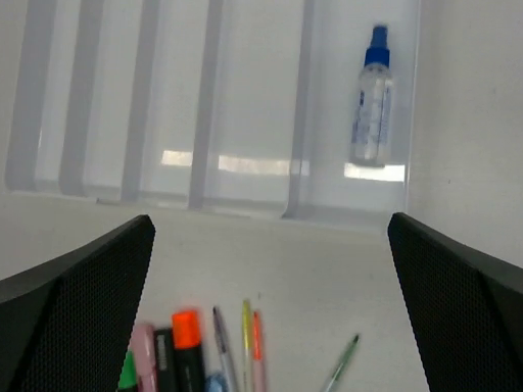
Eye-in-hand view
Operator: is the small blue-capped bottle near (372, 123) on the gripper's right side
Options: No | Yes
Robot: Yes
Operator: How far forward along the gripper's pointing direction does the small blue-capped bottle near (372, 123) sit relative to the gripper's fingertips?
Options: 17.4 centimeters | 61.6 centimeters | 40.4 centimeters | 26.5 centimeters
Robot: 17.4 centimeters
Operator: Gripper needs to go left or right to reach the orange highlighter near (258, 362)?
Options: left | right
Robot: left
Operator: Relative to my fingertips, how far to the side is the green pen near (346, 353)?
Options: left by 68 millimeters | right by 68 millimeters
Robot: right by 68 millimeters
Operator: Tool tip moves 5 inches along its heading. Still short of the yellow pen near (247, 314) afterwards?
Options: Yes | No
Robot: No
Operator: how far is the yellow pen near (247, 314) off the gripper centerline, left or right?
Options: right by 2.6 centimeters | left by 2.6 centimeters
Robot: left by 2.6 centimeters
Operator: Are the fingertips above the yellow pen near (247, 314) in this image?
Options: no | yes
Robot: yes
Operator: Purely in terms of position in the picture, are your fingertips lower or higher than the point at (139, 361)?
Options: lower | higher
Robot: higher
